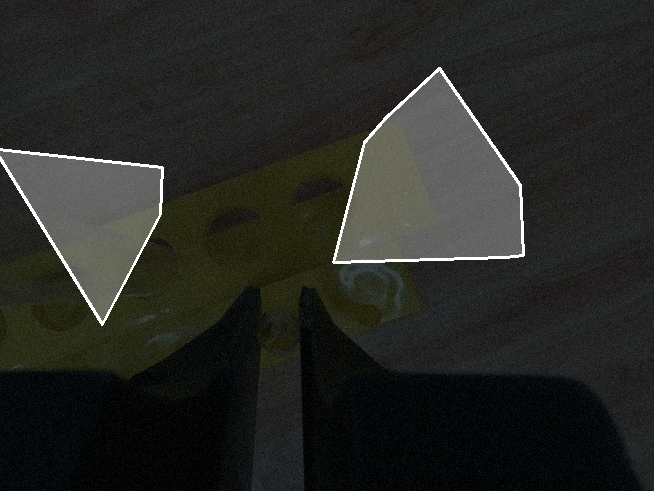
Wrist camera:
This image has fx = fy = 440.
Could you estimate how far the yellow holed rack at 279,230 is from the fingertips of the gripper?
about 0.025 meters
